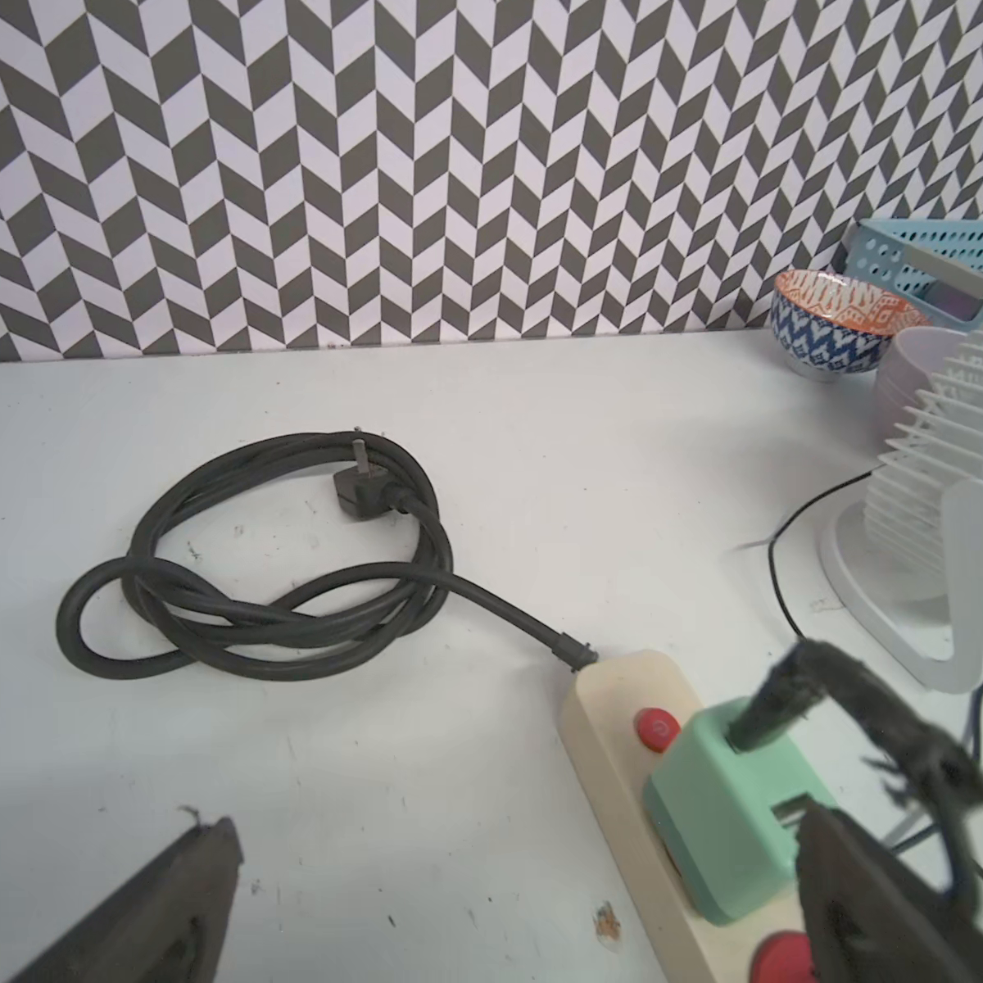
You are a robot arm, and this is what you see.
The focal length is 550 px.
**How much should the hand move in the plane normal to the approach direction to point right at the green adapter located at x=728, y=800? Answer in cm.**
You'd move 6.9 cm to the right and 3.6 cm down.

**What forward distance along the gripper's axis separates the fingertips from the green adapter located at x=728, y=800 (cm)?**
Roughly 3.3 cm ahead of the tips.

